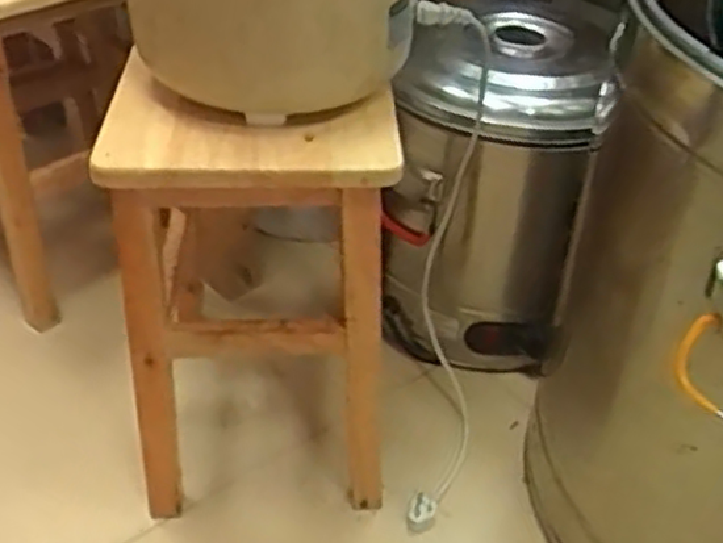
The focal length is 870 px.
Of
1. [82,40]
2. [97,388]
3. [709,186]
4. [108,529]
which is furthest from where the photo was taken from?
[82,40]

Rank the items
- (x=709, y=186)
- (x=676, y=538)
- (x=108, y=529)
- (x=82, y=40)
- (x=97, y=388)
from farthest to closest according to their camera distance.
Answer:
(x=82, y=40)
(x=97, y=388)
(x=108, y=529)
(x=676, y=538)
(x=709, y=186)

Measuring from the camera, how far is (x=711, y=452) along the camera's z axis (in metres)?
0.711

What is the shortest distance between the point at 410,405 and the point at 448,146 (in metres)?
0.356

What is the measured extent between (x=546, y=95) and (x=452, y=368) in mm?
393

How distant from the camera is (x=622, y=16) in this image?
1.183 m

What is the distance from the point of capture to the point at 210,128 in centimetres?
75.1

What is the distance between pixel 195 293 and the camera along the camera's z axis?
116.6cm

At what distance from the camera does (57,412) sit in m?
1.094

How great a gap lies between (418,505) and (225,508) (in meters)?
0.218

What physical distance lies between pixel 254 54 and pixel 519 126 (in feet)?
1.225

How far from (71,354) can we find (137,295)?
454 mm

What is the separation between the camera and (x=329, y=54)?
27.09 inches

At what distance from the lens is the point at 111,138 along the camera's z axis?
2.421ft

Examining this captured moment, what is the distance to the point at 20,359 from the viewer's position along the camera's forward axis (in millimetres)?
1200

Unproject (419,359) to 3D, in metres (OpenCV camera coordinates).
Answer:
(0.080, 0.119, 1.186)

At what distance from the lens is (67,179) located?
1.197 m

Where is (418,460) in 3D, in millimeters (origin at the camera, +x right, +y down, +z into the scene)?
(70, 231, 1069)

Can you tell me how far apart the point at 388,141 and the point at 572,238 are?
398 mm

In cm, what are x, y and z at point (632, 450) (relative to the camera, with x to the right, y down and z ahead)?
(24.8, 16.3, 79.1)

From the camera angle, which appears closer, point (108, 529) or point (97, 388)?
point (108, 529)

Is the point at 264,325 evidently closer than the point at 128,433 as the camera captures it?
Yes

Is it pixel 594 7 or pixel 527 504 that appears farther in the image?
pixel 594 7
